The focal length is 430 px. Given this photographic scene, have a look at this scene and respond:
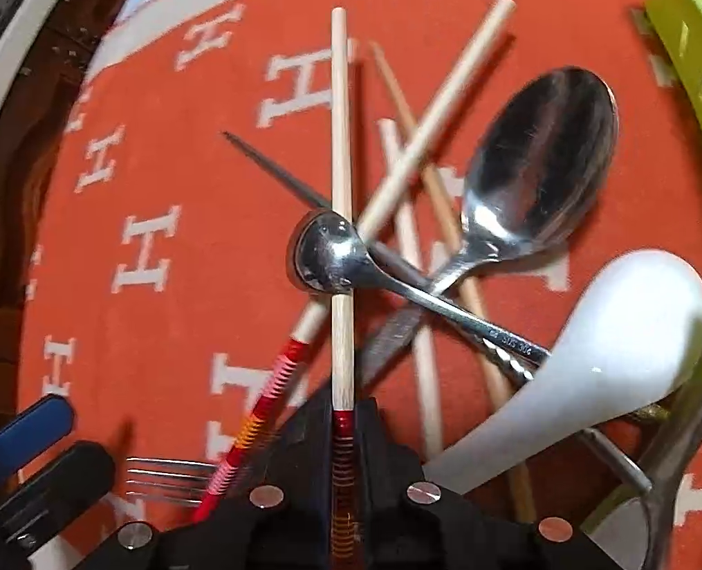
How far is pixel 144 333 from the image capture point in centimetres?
19.3

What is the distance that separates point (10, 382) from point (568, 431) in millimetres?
503

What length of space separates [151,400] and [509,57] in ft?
0.717

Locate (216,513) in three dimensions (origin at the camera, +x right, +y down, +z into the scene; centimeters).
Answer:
(-2.5, 4.3, 6.9)

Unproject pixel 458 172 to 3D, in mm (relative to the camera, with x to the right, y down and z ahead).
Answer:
(38, -39, 141)

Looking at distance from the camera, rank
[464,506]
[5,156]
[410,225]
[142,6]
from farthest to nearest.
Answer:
[5,156] > [142,6] > [410,225] > [464,506]

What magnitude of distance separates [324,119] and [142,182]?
12.2 cm

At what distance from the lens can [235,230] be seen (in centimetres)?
17.9

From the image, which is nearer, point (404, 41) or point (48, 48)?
point (404, 41)

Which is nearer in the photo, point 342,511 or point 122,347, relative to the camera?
point 342,511

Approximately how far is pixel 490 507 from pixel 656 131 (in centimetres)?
13.7

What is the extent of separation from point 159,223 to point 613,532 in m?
0.235

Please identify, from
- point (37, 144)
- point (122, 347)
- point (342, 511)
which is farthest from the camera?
point (37, 144)

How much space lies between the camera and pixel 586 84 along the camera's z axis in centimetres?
9.2

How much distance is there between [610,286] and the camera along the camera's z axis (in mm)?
97

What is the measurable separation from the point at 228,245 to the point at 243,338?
0.139ft

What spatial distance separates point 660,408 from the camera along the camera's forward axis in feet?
0.314

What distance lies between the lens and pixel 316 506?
0.243 ft

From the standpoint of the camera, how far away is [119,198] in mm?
230

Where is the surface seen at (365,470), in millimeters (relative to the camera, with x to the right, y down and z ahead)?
(3, 40, 86)

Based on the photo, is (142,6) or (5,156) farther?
(5,156)

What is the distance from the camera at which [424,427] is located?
0.411 feet

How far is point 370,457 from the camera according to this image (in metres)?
0.091
